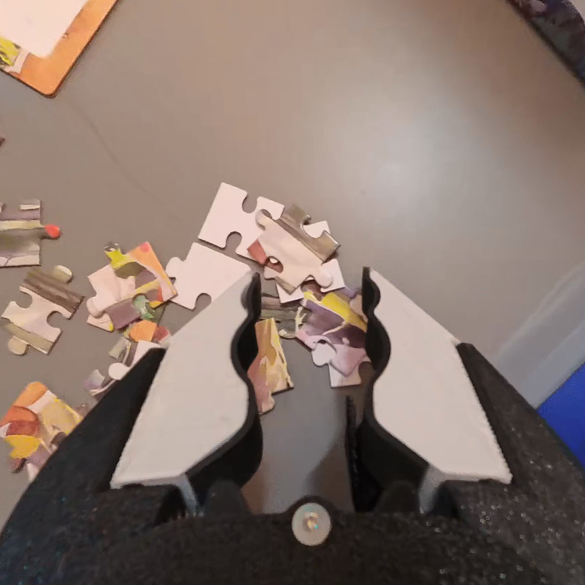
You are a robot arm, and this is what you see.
> Which is farther away in this picture, the surface at (166, 434) or the surface at (18, 401)?
the surface at (18, 401)
> Depth order question: does the surface at (220, 406) come after the surface at (440, 54) going away from the camera? Return a boolean.
false
> Looking at this photo, what's the depth of the surface at (38, 217)?
approximately 18.7cm
> Let me check the distance from the surface at (38, 217) to the surface at (18, 401).
approximately 9.2cm
